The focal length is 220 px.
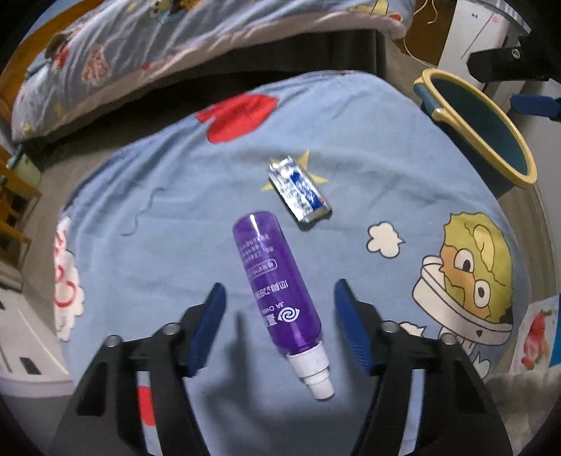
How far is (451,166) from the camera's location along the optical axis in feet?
0.571

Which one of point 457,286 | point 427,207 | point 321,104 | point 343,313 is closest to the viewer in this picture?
point 343,313

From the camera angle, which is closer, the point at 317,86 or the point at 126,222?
the point at 126,222

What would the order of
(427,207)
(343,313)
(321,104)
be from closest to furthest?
(343,313)
(427,207)
(321,104)

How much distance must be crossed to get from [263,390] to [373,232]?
5.57 inches

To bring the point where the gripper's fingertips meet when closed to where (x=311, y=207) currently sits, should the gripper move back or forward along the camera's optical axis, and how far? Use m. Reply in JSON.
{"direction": "forward", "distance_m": 0.026}

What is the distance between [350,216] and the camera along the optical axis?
0.163m

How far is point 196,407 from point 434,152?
0.323m

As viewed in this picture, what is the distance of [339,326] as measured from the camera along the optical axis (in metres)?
0.133

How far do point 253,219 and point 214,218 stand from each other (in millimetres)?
50

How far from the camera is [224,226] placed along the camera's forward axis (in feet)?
0.543

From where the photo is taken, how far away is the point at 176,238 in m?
0.163

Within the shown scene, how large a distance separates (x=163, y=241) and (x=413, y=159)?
246mm

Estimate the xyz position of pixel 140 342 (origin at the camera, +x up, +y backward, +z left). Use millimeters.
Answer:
(-44, -64, 56)

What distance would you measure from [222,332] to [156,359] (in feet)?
0.277

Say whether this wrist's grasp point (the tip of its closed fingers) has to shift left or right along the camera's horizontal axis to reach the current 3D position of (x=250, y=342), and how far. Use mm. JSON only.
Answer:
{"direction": "left", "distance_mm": 20}

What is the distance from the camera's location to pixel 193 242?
162 mm

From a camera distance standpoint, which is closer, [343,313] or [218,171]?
[343,313]

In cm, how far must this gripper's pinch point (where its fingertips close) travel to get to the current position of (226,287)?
4.2

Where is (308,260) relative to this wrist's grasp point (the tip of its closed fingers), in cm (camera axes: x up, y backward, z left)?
(1.4, -2.2, -2.0)

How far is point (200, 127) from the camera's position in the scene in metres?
0.195

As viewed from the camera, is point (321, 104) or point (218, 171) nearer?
point (218, 171)

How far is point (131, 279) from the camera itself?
150 millimetres

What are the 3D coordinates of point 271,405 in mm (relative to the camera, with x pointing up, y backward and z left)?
(-118, -112, 6)

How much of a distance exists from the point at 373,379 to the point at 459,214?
0.542 ft

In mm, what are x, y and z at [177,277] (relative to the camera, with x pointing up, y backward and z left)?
(-35, -151, 80)

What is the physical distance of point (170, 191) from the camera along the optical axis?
7.00 inches
